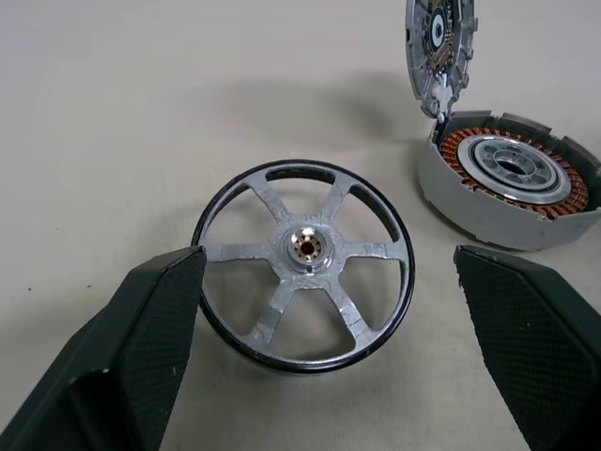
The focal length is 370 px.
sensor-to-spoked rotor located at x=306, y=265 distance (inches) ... 5.1
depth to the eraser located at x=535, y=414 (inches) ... Not in this picture
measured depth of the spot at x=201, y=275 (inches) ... 3.9
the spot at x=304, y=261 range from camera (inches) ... 5.1
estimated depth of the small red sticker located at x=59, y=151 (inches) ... Not in frame
